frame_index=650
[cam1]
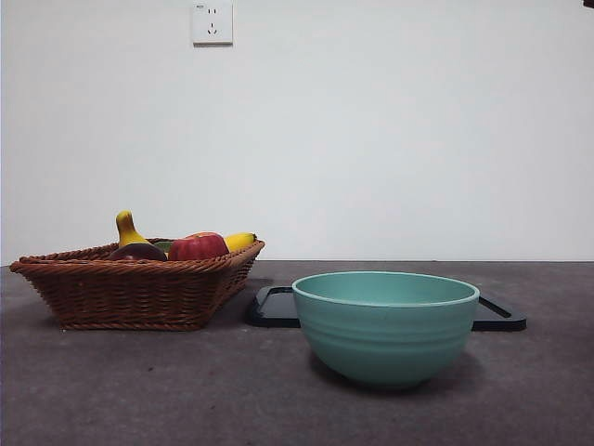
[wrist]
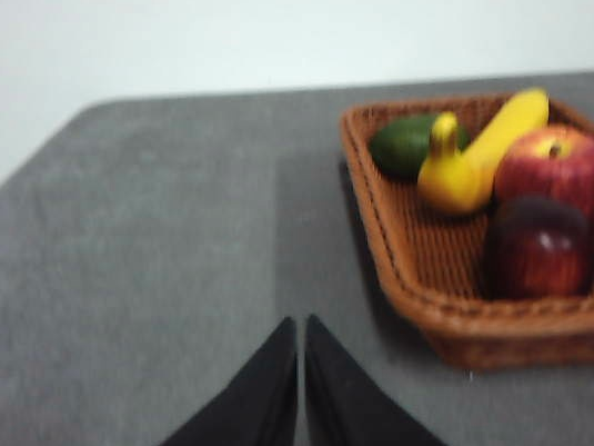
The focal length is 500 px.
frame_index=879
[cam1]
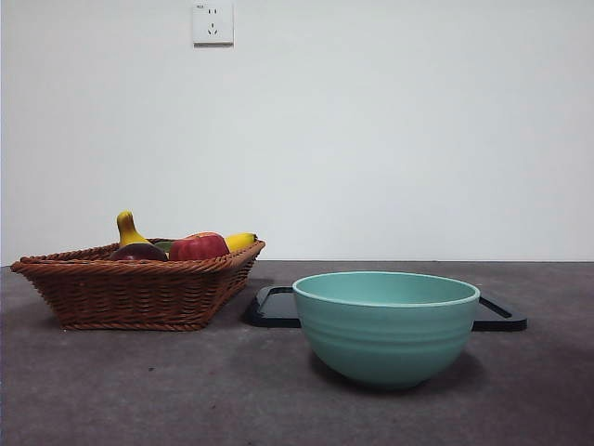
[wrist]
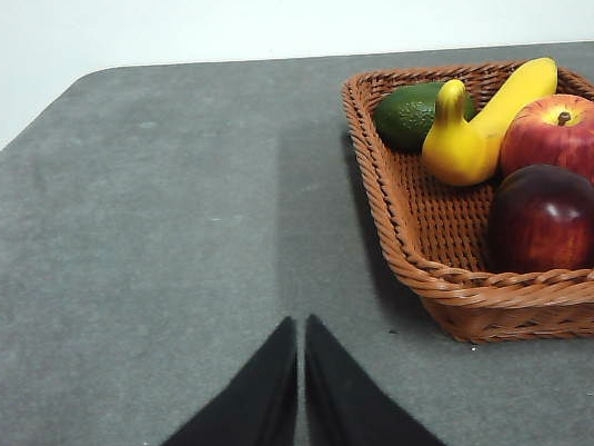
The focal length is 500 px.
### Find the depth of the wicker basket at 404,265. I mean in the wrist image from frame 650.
24.9 cm from the camera.

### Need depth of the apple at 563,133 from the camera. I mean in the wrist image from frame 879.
Maybe 30.4 cm.

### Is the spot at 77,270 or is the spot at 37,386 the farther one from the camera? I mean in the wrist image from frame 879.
I'd go with the spot at 77,270.

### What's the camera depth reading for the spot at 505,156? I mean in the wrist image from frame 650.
About 34.2 cm.

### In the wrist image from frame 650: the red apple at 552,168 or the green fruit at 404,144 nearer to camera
the red apple

